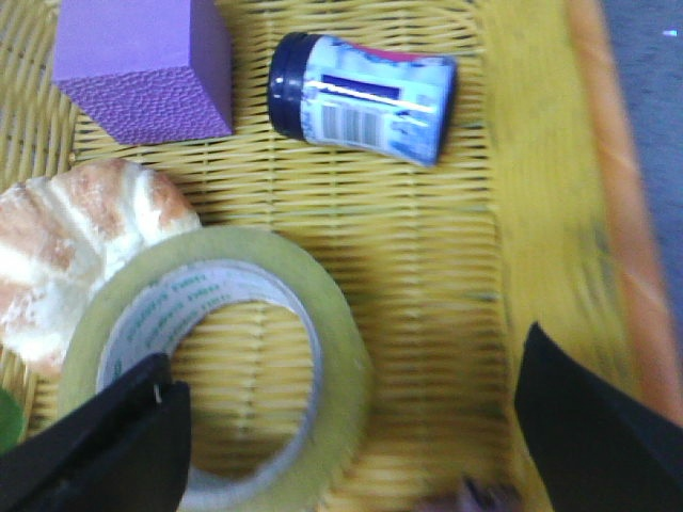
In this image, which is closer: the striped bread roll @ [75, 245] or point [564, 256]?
Point [564, 256].
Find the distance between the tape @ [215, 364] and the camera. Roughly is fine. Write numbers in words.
Twenty-five centimetres.
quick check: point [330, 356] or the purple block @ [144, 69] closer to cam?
Point [330, 356].
